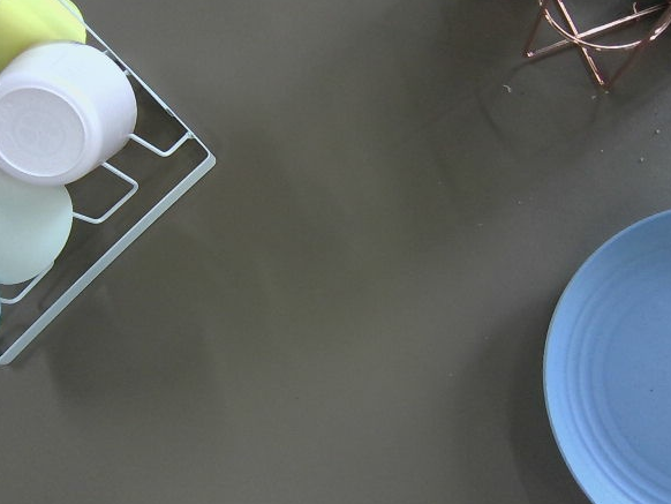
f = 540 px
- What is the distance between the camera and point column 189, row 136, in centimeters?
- around 41.1 cm
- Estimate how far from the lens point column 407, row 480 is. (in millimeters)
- around 356 mm
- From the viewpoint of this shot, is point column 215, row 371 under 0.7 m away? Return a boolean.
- true
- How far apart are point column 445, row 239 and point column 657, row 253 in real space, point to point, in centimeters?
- around 13.6 cm
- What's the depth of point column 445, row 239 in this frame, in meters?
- around 0.383 m
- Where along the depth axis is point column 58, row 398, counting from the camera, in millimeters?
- around 391 mm
